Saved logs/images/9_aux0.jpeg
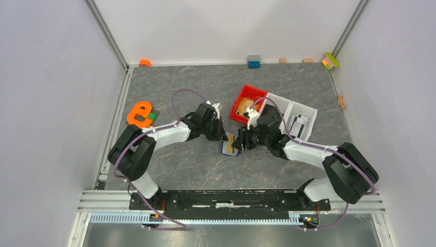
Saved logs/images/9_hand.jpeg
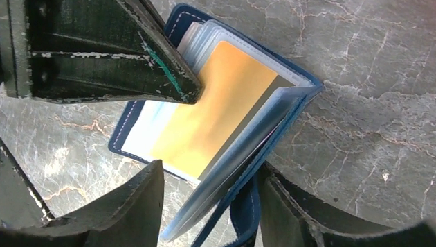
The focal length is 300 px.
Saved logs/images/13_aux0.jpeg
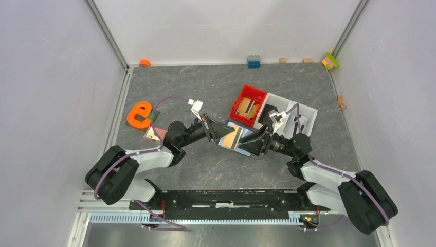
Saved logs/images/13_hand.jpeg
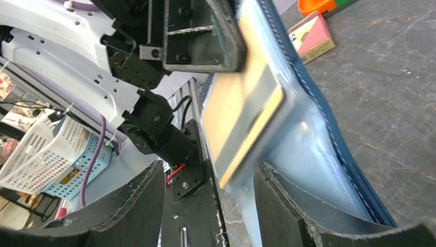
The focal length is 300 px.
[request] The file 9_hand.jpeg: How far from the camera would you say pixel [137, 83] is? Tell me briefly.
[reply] Approximately 14.7 cm.
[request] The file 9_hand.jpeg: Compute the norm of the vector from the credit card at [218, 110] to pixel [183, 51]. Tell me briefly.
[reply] Roughly 3.7 cm in a straight line.
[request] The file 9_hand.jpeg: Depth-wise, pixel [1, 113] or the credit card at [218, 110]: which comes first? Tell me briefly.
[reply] The credit card at [218, 110] is closer.
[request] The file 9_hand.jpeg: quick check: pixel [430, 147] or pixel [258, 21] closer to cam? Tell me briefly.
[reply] The closer one is pixel [430, 147].
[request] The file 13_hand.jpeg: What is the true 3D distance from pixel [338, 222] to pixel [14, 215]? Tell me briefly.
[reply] Roughly 521.2 cm in a straight line.
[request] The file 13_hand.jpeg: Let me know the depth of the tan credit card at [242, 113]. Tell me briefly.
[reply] It's about 14.0 cm away.
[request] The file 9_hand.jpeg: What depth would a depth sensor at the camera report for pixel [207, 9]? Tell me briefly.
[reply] Its depth is about 21.3 cm.
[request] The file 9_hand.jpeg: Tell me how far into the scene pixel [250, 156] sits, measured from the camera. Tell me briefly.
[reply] Close to 14.7 cm.
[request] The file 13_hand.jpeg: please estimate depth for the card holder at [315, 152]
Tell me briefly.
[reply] That's 11.0 cm.
